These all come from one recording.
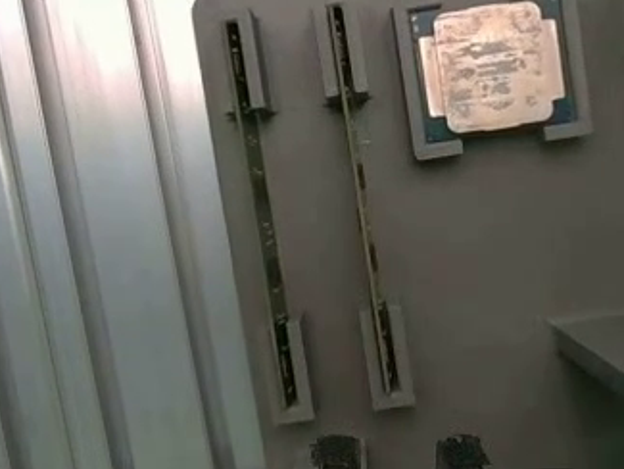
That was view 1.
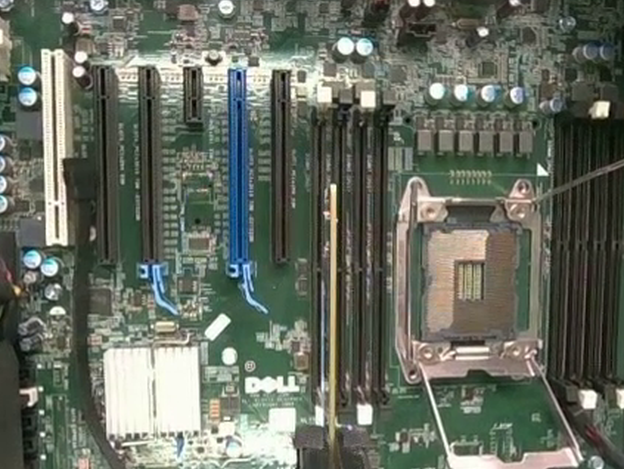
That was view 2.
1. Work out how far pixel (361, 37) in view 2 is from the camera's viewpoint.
287 millimetres
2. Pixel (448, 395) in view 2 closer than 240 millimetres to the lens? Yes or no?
no
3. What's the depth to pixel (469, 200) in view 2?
292 millimetres
